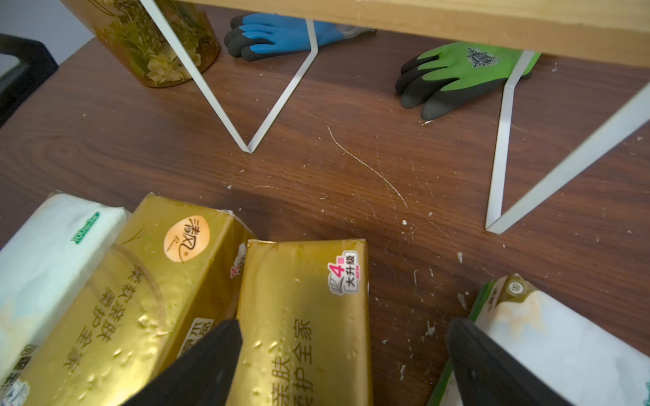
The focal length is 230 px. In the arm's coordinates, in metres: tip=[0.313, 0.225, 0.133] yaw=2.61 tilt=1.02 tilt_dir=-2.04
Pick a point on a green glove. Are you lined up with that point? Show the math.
Green glove: at (464, 70)
Spot straight below the gripper: (344, 338)
Gap right in the image: about 0.155 m
Gap up in the image: about 0.284 m
Image right, in the arm's axes = (cos(yaw), sin(yaw)) = (cos(2.61), sin(2.61)) = (-0.862, 0.507)
Image up, in the arm's axes = (-sin(yaw), cos(yaw)) = (-0.507, -0.862)
Move = gap right * image right + gap up * image up = 0.155 * (-0.862, 0.507) + 0.284 * (-0.507, -0.862) = (-0.278, -0.166) m
Goal = tip + move = (0.313, 0.225) + (-0.278, -0.166) = (0.035, 0.059) m
Length of the move = sqrt((-0.278)^2 + (-0.166)^2) = 0.324 m
Lined up (within 0.02 m)? 0.324 >= 0.02, so no
